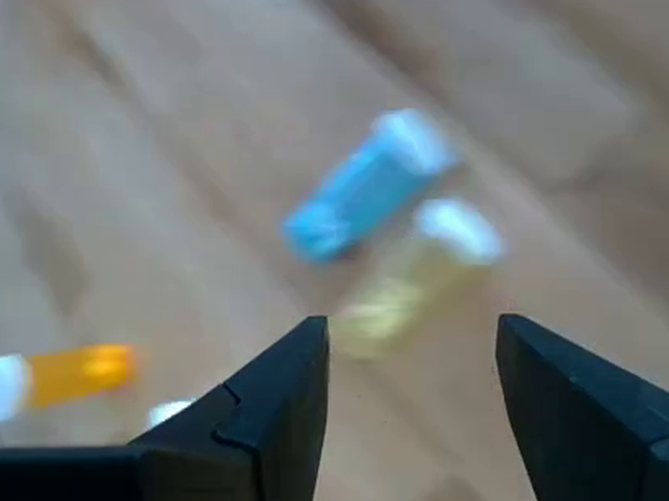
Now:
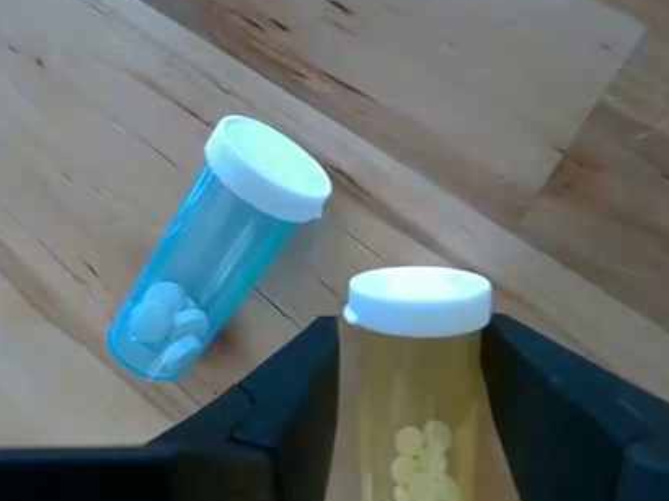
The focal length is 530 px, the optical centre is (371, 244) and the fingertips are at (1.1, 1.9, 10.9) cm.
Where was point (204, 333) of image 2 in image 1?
[345, 237]
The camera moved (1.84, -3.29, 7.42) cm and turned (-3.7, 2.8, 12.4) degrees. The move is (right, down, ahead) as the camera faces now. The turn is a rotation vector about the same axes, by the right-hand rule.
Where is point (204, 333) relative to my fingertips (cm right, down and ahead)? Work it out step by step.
Match in image 1: (345, 237)
Lens distortion: small
With the camera's turn undone = (345, 237) rotated by (3.7, -2.8, -12.4) degrees = (314, 211)
Shift in y = 211 − 333 = -122 px
Pixels from centre = 211 − 244 = -33 px
Depth = (focal length × move down − pixels from centre × move ahead) / shift = (530 × (-3.29) − (-33) × 7.42) / (-122) = (-1743.7 − (-244.86)) / (-122) = -1498.84 / (-122) = 12.3 cm
Right of the camera = (x − centre x) × depth / focal length = (204 − 371) × 12.3 / 530 = -3.9 cm
Down from the camera = (y − centre y) × depth / focal length = (333 − 244) × 12.3 / 530 = 2.1 cm
Offset = (right, down, depth) − fingertips = (-3.9, 2.1, 12.3) − (1.1, 1.9, 10.9) = (-5.0, 0.2, 1.4) cm
If I closed now, would that point be between the fingertips? maybe
